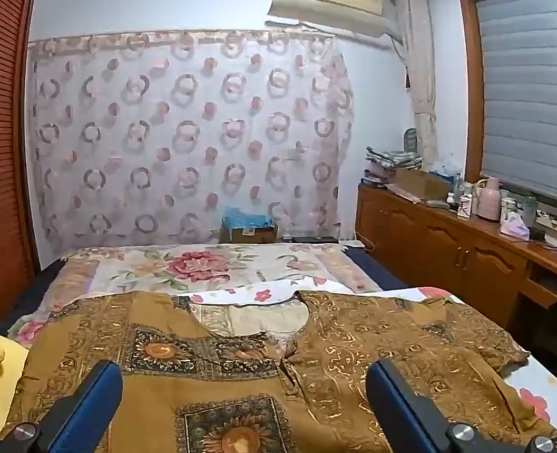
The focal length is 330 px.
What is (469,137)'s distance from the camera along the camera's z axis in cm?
175.9

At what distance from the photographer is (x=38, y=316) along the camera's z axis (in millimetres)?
709

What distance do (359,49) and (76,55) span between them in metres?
1.925

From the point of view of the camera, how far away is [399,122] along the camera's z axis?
233.0 centimetres

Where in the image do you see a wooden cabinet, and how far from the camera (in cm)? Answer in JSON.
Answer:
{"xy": [462, 241], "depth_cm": 142.2}

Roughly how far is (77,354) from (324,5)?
7.444 feet

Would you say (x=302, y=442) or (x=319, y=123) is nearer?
(x=302, y=442)

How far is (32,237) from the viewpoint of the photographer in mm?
1067

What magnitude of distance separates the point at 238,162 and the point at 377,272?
3.904 ft

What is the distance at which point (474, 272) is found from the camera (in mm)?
1337

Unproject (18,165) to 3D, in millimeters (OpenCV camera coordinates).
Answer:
(-966, -280, 941)

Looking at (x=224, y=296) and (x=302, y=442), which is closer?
(x=302, y=442)

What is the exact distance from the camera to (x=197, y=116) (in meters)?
1.957

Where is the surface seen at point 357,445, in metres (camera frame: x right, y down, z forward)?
(0.069, 0.172, 0.216)

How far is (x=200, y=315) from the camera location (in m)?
0.424

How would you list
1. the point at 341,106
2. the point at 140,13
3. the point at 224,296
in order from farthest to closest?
1. the point at 341,106
2. the point at 140,13
3. the point at 224,296

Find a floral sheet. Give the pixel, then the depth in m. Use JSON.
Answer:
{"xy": [198, 267], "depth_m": 1.245}

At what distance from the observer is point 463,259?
55.54 inches

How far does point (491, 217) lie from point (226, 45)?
6.105 ft
